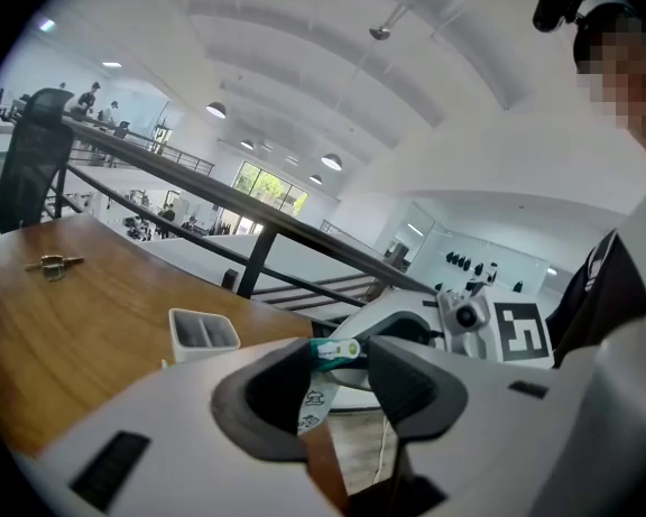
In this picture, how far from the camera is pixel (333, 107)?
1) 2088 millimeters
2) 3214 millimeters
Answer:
2
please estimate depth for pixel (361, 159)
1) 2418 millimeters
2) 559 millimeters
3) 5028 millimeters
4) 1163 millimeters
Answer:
3
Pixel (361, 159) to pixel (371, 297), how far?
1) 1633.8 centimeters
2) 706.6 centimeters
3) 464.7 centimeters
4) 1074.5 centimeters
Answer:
3
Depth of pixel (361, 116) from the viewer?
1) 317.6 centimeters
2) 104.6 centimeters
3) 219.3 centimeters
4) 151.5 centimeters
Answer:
1
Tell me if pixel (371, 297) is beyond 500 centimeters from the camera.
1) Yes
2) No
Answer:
2
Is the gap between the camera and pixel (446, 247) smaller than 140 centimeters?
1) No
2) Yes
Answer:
1
